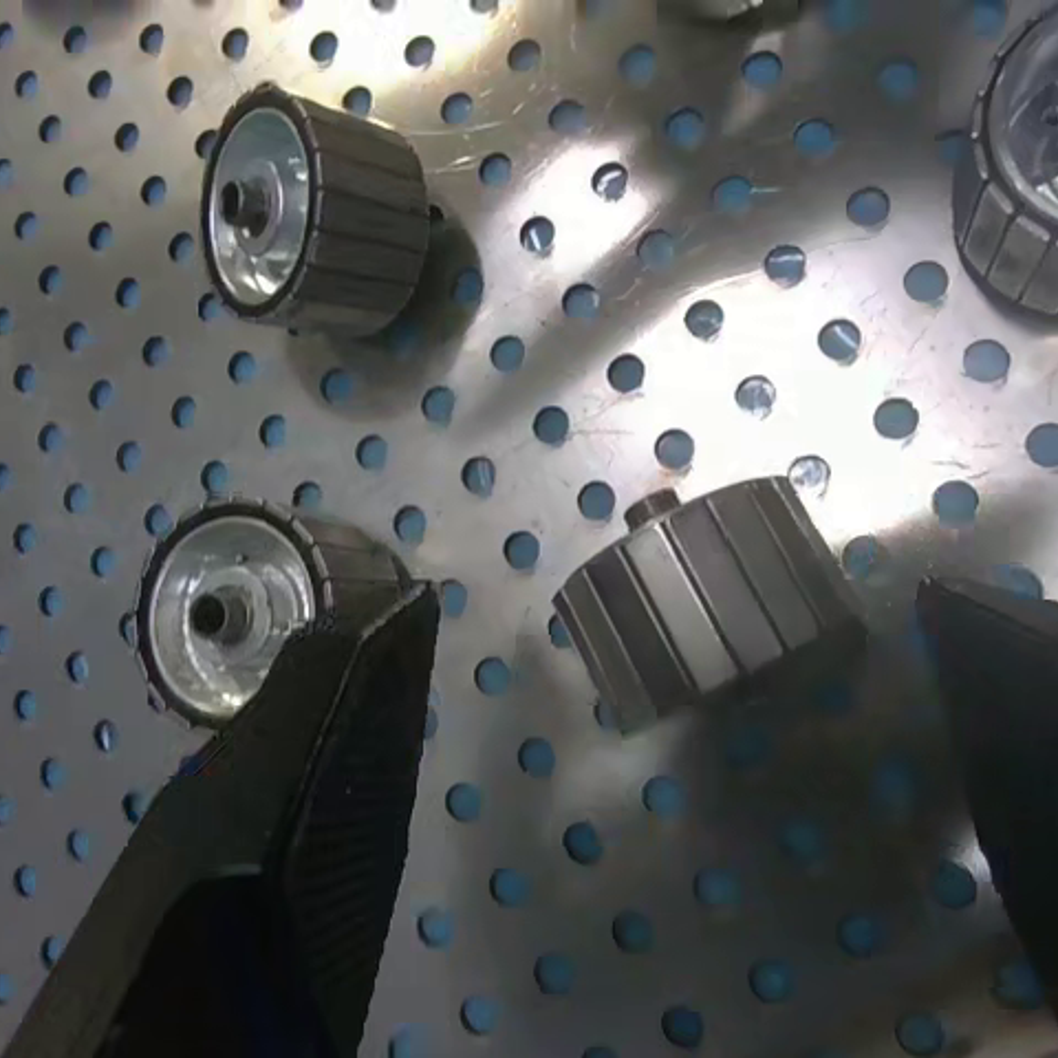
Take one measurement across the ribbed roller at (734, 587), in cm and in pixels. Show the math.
Physical span ≈ 3.5 cm
Edge pixels: (584, 663), (825, 542)
Span in pixels = √((825 − 584)² + (663 − 542)²) = 270 px
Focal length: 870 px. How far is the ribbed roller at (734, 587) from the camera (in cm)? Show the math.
Distance = focal length × physical span ÷ span in pixels = 870 × 3.5 ÷ 270 = 11.3 cm
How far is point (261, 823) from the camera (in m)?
0.062
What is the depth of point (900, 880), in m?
0.121
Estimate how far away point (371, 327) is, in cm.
14.8
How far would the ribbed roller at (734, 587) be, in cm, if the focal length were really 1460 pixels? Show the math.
Distance = focal length × physical span ÷ span in pixels = 1460 × 3.5 ÷ 270 = 18.9 cm
